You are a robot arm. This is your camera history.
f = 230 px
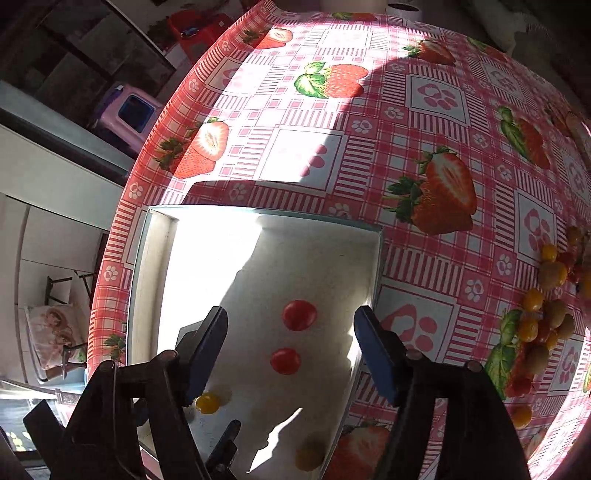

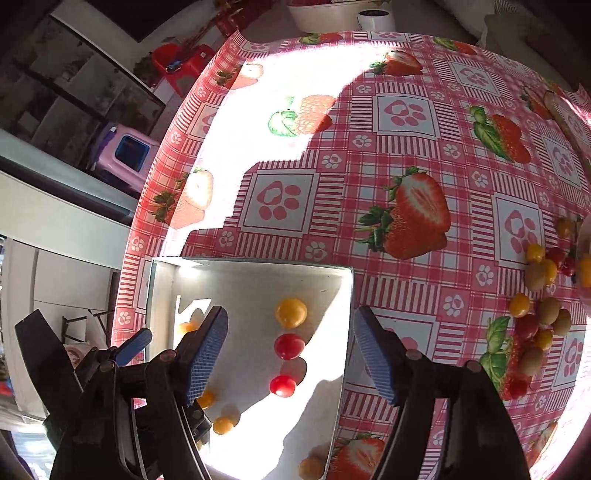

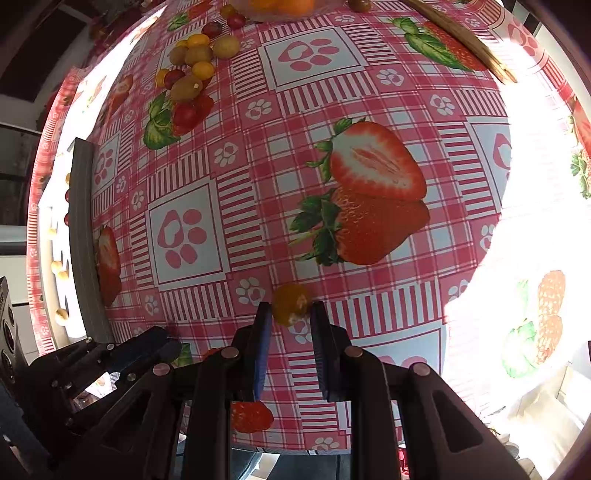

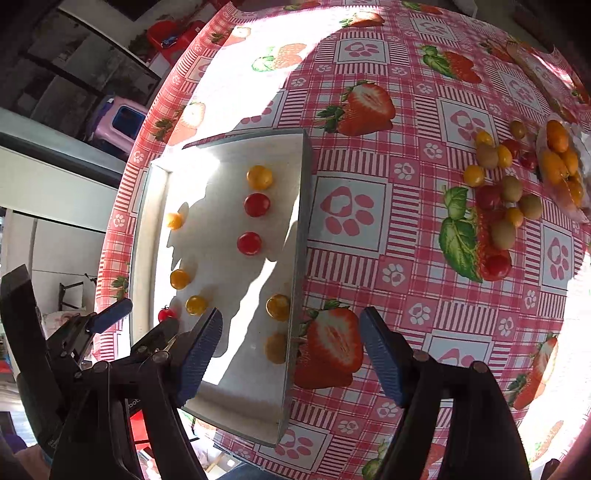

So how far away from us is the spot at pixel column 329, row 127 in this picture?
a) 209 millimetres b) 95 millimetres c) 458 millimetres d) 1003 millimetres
a
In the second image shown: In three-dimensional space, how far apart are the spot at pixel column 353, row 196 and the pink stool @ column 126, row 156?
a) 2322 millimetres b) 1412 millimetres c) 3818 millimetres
b
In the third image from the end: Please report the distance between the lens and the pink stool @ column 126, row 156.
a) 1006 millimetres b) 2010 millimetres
a
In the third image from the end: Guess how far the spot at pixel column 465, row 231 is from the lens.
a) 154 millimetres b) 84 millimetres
a
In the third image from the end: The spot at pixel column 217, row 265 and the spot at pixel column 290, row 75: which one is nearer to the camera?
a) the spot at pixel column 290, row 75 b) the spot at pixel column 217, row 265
b
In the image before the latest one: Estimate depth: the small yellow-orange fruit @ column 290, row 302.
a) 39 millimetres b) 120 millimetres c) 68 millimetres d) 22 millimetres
b
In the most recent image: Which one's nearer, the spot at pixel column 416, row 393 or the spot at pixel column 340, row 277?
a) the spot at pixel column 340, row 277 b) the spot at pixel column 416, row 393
b
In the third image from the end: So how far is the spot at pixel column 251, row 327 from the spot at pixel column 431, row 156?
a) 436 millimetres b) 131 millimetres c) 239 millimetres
c
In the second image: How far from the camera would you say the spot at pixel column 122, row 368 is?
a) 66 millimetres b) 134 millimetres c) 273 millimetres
a
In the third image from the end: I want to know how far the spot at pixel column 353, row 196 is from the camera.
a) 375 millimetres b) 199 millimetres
b
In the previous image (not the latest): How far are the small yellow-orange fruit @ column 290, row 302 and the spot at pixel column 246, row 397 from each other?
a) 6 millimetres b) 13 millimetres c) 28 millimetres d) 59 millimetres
d
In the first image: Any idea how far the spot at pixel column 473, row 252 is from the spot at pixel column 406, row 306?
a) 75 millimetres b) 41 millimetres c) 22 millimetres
a
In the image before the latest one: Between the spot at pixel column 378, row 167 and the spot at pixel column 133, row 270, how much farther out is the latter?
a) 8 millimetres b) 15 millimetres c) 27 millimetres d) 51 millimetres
d
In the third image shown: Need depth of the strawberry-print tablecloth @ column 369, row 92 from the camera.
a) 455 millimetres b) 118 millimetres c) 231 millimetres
b
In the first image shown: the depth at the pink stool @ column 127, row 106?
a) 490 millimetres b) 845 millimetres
b
